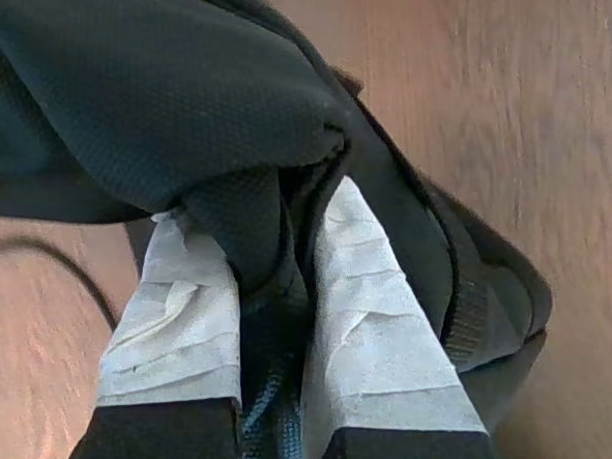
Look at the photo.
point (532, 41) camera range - 79 centimetres
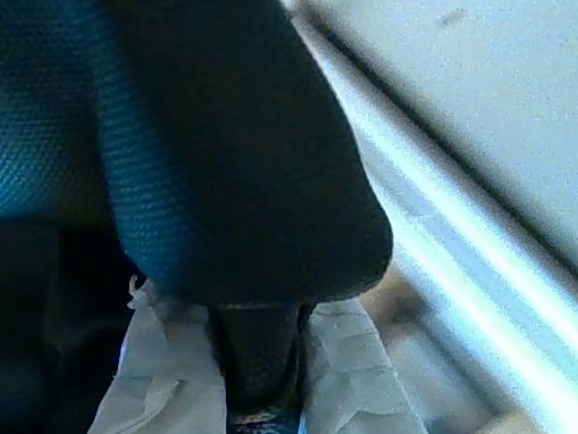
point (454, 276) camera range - 62 centimetres
